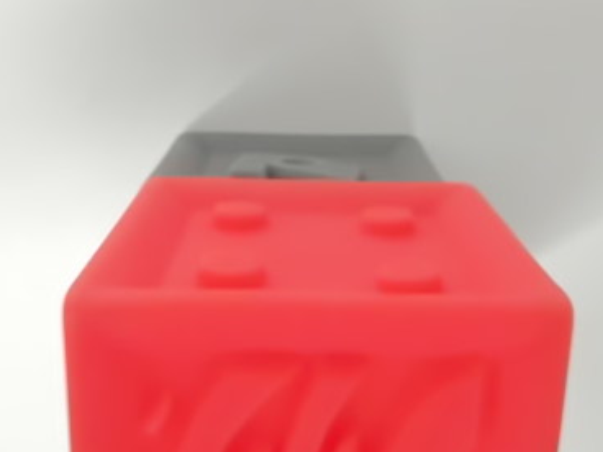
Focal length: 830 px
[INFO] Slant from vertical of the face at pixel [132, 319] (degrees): 78
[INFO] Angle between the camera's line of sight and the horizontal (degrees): 73
